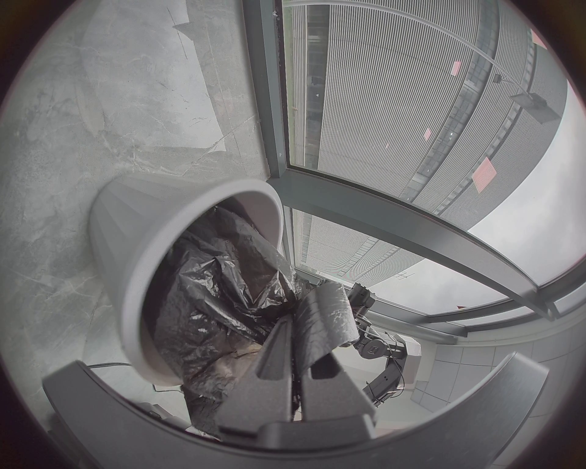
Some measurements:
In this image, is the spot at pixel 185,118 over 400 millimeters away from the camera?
Nope
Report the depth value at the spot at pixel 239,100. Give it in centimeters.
31.5
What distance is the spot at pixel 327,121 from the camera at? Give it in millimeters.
432
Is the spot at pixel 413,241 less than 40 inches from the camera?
Yep
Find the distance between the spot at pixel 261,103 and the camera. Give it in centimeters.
37.0
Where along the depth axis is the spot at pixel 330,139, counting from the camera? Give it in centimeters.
48.5
